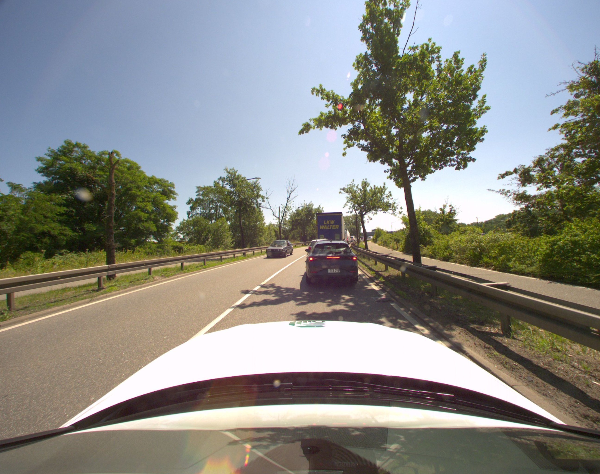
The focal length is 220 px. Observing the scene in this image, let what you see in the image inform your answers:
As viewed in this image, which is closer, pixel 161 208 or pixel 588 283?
pixel 588 283

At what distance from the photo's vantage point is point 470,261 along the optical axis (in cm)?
953

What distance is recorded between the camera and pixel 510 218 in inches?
514

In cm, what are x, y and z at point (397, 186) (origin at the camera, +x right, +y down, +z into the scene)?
(395, -206, 954)

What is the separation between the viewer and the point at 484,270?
26.4 feet

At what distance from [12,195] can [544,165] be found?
34980mm

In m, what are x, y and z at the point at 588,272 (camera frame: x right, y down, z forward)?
(6.66, 0.85, 5.25)

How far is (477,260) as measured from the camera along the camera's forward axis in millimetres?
9511

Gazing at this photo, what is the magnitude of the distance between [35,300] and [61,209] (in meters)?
18.1

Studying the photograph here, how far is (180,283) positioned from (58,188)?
22.6 meters

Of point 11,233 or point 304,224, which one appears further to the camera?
point 304,224

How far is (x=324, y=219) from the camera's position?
22.4m

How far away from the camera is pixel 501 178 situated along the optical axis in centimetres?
1352

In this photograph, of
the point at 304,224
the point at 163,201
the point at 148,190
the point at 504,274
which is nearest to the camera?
the point at 504,274

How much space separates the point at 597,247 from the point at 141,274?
14.7 meters

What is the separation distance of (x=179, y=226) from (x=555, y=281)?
36.9 m

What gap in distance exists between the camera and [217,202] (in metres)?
43.6

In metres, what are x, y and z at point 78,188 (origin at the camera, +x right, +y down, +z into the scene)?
(-20.73, -4.22, 20.61)

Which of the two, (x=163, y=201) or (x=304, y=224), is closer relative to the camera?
(x=163, y=201)

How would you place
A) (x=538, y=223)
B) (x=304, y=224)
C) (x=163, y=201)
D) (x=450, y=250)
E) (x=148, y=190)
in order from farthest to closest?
(x=304, y=224), (x=148, y=190), (x=163, y=201), (x=538, y=223), (x=450, y=250)

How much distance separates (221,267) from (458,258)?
11847mm

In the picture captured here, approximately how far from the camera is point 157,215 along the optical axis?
24.2 m

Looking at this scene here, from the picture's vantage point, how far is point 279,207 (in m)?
32.4
